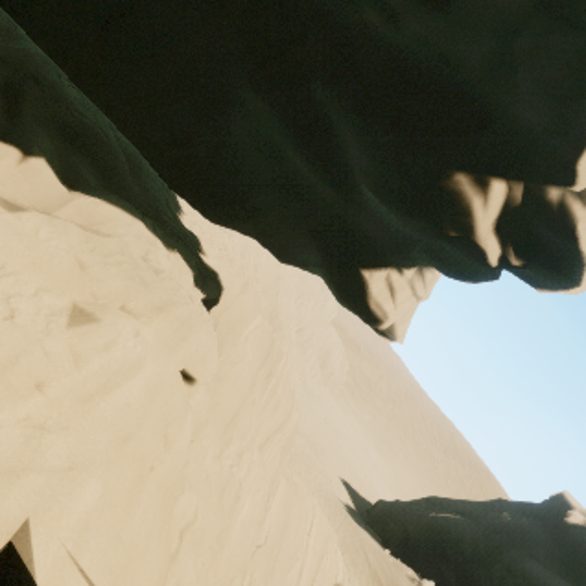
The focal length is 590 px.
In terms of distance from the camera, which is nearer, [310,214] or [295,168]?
[295,168]

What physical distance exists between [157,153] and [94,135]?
1.24 metres

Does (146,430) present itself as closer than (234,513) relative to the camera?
Yes

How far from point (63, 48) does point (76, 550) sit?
894 centimetres

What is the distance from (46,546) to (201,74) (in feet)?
27.7

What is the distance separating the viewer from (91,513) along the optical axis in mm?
6223

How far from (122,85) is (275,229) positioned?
448 cm

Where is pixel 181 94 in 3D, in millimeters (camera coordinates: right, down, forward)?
(-1947, -3660, 11644)

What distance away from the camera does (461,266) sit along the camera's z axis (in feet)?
40.9

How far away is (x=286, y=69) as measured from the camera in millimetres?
10108

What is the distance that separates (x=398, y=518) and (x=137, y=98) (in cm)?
4135

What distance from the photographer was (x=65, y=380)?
6993 mm

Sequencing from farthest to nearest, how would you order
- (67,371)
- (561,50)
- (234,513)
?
(234,513) → (561,50) → (67,371)

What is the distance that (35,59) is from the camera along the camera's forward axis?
508 inches

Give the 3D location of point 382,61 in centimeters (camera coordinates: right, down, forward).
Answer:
(147, -365, 937)

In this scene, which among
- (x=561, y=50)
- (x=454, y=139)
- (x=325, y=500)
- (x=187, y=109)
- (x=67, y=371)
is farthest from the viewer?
(x=325, y=500)

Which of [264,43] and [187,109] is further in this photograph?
[187,109]

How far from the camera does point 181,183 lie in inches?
552

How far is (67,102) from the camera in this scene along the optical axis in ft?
43.4

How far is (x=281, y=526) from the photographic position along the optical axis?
73.6 ft

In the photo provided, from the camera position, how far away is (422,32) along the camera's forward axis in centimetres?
881

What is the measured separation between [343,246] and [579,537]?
40325mm

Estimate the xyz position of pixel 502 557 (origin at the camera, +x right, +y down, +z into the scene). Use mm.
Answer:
(14622, 18464, 38534)
